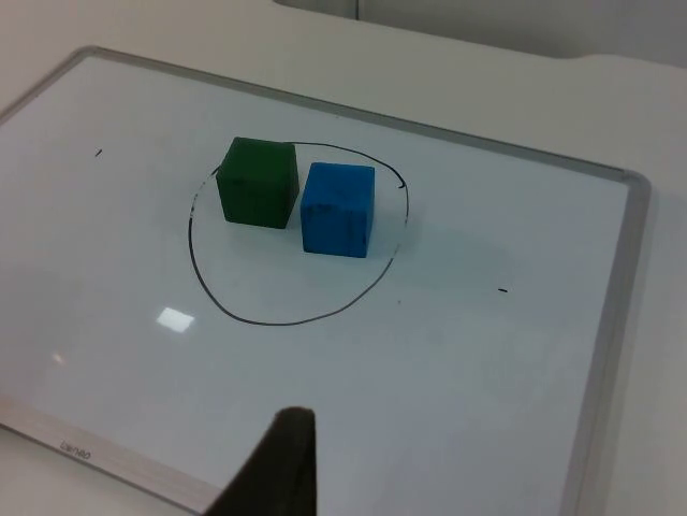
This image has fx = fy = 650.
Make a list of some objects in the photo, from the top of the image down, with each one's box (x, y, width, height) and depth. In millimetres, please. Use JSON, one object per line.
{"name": "whiteboard", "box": [0, 48, 648, 468], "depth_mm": 458}
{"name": "green cube", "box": [216, 138, 83, 91], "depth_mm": 489}
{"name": "blue cube", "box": [301, 162, 74, 96], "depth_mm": 468}

